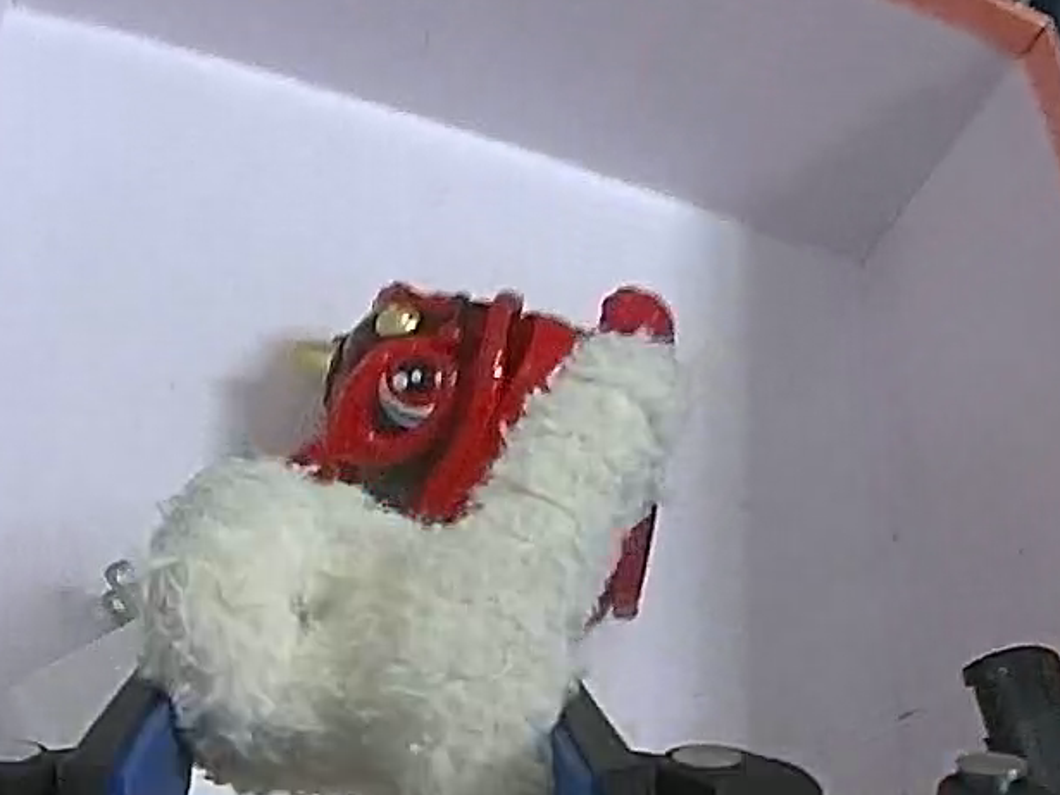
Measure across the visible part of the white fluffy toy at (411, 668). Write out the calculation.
Actual size ≈ 5.1 cm
Endpoints: (140, 616), (565, 698)
Size in pixels = √((565 − 140)² + (698 − 616)²) = 433 px
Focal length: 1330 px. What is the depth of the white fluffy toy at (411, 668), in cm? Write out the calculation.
Distance = focal length × actual size ÷ size in pixels = 1330 × 5.1 ÷ 433 = 15.7 cm
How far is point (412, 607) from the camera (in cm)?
15.1
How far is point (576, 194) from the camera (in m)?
0.415
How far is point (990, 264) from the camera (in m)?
0.348
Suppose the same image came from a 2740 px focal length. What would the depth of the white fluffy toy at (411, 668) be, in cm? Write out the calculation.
Distance = focal length × actual size ÷ size in pixels = 2740 × 5.1 ÷ 433 = 32.3 cm
